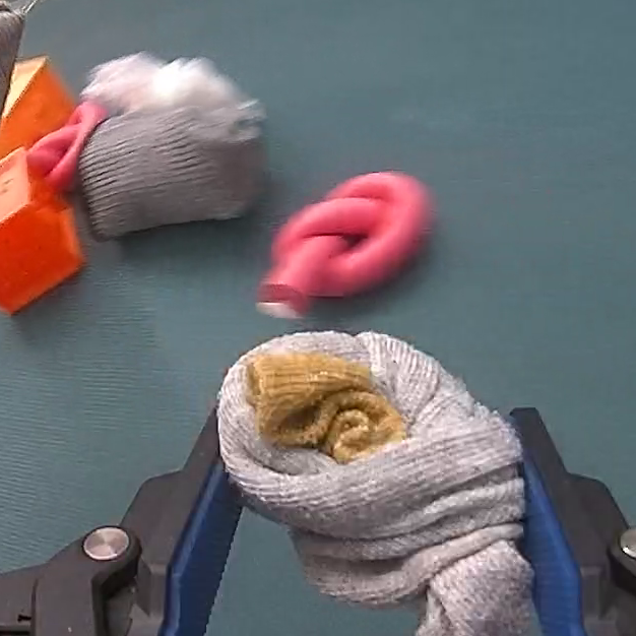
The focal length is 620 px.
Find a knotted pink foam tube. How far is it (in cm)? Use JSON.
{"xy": [360, 237], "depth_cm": 25.9}
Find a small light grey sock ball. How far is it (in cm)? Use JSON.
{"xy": [184, 164], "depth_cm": 25.8}
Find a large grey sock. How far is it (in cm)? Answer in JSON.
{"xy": [416, 521], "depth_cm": 8.9}
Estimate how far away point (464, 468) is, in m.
0.090
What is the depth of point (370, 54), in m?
0.346
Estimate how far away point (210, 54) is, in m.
0.383
